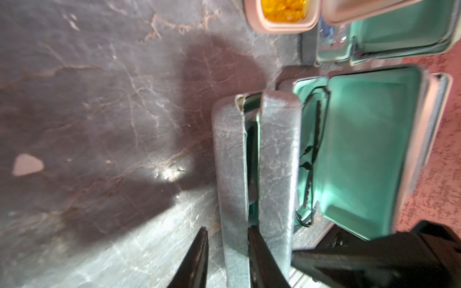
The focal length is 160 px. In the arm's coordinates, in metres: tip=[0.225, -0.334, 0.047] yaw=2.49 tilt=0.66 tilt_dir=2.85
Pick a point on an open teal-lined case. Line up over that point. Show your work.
Open teal-lined case: pixel (362, 149)
Going straight down, the gripper lands at: (228, 234)
Error right in the image ≈ 0.153 m
Error up in the image ≈ 0.025 m
Image right, in the arm's axes = (cos(yaw), sin(yaw)) = (cos(2.49), sin(2.49)) = (-0.795, 0.606)
Image up, in the arm's axes = (-sin(yaw), cos(yaw)) = (-0.606, -0.795)
Move = error right · image right + error up · image up = 0.153 · (-0.795, 0.606) + 0.025 · (-0.606, -0.795) = (-0.137, 0.073) m
Target = tip + move = (0.225, -0.334) + (-0.137, 0.073) = (0.088, -0.261) m
Distance to move = √((-0.137)² + 0.073²) = 0.155 m
Lined up to begin with (within 0.02 m)? 0.155 ≥ 0.02, so no
